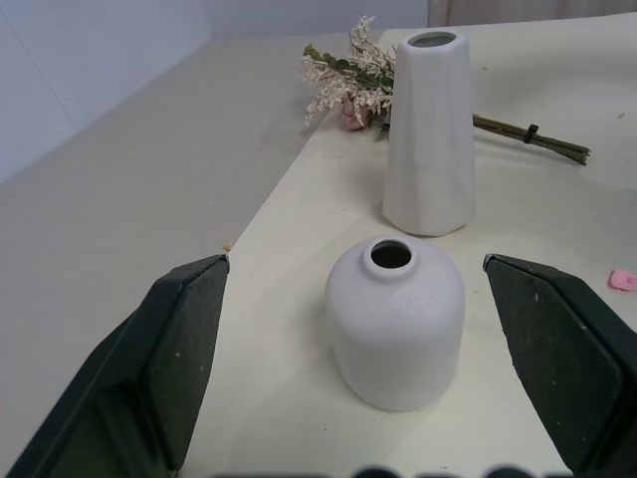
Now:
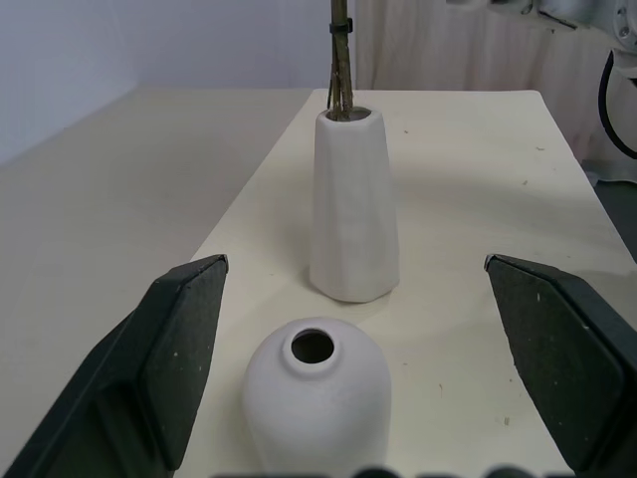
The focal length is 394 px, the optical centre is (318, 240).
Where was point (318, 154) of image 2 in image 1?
[397, 82]
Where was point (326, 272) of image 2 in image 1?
[401, 203]
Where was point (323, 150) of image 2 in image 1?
[403, 77]
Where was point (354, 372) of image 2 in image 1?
[430, 281]
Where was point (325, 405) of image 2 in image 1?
[402, 307]
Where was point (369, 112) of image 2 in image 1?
[453, 36]
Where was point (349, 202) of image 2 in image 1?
[427, 130]
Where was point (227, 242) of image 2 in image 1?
[303, 179]
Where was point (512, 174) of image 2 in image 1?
[608, 110]
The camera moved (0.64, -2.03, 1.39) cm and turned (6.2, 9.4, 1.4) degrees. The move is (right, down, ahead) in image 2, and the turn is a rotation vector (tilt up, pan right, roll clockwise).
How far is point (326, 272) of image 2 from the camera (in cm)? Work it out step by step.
Same point in image 1: (401, 203)
Lens distortion: small
Corrected for the turn = (401, 203) rotated by (-6.2, -9.4, -1.4) degrees = (335, 245)
Shift in y = 245 - 272 = -27 px
Pixels from centre = 245 - 240 = 5 px
Depth = (focal length * move down - pixels from centre * move ahead) / shift = (394 * (-2.03) - 5 * 1.39) / (-27) = (-799.82 - 6.95) / (-27) = -806.77 / (-27) = 29.9 cm
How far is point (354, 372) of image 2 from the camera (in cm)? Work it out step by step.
Same point in image 1: (430, 281)
Lens distortion: small
Corrected for the turn = (430, 281) rotated by (-6.2, -9.4, -1.4) degrees = (365, 321)
Shift in y = 321 - 372 = -51 px
Pixels from centre = 321 - 240 = 81 px
Depth = (focal length * move down - pixels from centre * move ahead) / shift = (394 * (-2.03) - 81 * 1.39) / (-51) = (-799.82 - 112.59) / (-51) = -912.41 / (-51) = 17.9 cm
